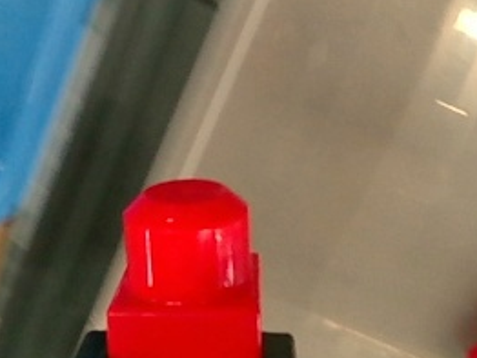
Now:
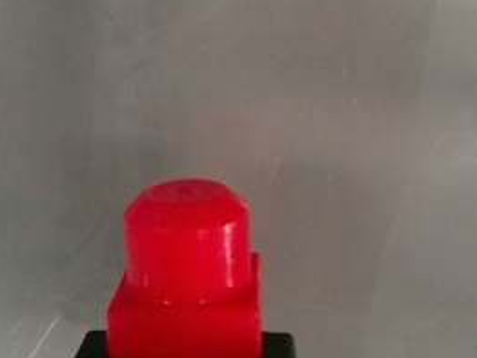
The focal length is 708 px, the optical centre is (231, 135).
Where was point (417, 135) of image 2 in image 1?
[420, 178]
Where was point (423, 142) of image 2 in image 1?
[422, 182]
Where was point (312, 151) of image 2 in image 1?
[371, 174]
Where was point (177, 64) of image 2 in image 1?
[323, 120]
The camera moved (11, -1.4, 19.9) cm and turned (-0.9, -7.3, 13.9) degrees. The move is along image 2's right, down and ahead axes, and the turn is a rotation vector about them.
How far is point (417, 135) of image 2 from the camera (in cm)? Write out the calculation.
In image 1: (420, 178)
Lens distortion: small
Corrected for the turn = (420, 178) rotated by (0.9, 7.3, -13.9) degrees = (523, 109)
Parallax in x = 523 - 417 = 106 px
Pixels from centre = 523 - 231 = 292 px
Depth = (focal length · move right - pixels from centre · move ahead) / parallax = (708 · 11 - 292 · 19.9) / 106 = (7788 - 5810.8) / 106 = 1977.2 / 106 = 18.7 cm
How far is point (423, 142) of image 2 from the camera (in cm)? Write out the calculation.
In image 1: (422, 182)
Lens distortion: small
Corrected for the turn = (422, 182) rotated by (0.9, 7.3, -13.9) degrees = (527, 112)
Parallax in x = 527 - 423 = 104 px
Pixels from centre = 527 - 231 = 296 px
Depth = (focal length · move right - pixels from centre · move ahead) / parallax = (708 · 11 - 296 · 19.9) / 104 = (7788 - 5890.4) / 104 = 1897.6 / 104 = 18.2 cm
